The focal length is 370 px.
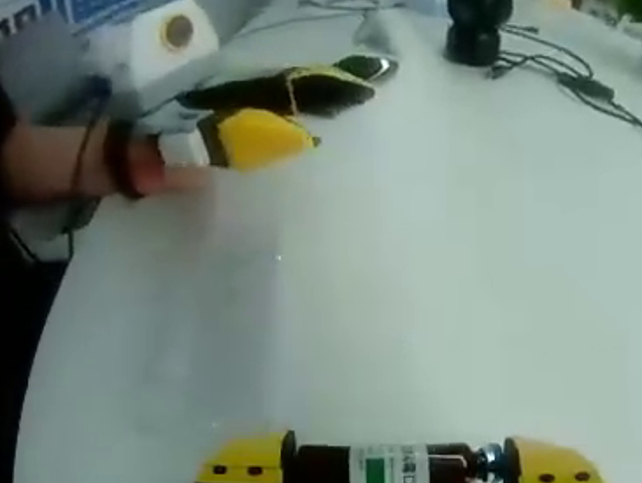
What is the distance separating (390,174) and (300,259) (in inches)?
4.14

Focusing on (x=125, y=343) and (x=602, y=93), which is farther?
(x=602, y=93)

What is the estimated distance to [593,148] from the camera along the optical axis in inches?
11.84

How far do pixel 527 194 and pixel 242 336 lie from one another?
23.1cm

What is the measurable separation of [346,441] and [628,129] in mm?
476

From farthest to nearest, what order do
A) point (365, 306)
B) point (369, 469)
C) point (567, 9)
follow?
point (567, 9), point (365, 306), point (369, 469)

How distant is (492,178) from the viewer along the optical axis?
0.27 m

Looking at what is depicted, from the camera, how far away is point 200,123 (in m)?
0.18

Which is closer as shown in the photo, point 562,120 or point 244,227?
point 244,227

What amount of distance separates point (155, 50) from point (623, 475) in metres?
0.36

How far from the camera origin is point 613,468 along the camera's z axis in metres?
0.11

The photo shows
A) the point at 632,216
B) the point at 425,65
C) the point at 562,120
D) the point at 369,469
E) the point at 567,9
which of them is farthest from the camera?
the point at 567,9

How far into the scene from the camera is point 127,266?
25.1 centimetres

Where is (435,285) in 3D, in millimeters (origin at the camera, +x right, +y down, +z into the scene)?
(67, 26, 208)

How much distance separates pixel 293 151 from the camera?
177mm

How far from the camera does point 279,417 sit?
166mm

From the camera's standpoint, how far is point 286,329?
0.20 meters

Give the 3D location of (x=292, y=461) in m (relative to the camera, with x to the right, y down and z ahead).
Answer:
(-0.011, 0.059, 0.089)

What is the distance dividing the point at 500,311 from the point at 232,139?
172 millimetres

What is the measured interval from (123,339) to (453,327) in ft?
0.66

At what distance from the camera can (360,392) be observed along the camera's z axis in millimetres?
169

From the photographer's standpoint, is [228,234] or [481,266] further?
[228,234]

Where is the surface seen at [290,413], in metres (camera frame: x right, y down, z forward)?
(-0.018, 0.082, 0.166)
